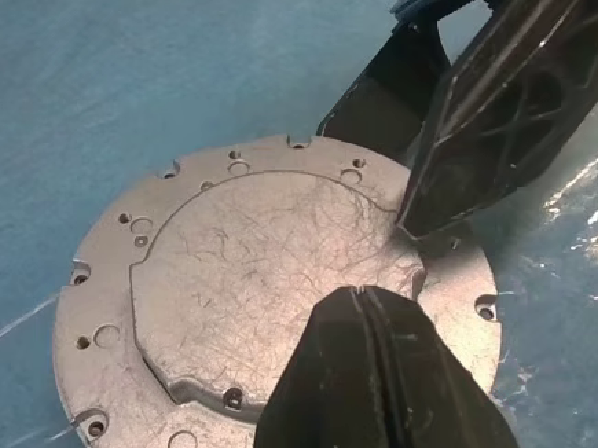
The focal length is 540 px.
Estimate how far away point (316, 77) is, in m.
0.222
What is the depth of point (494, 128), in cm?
10.4
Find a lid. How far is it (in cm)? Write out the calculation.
Pixel: (271, 268)
Edges: (77, 427), (398, 236)
Apparent size = sqrt((398 - 77)^2 + (427 - 236)^2) = 374 px
Real size: about 7.9 cm
Depth = focal length * real size / apparent size = 540 * 7.9 / 374 = 11.4 cm
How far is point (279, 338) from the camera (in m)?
0.110
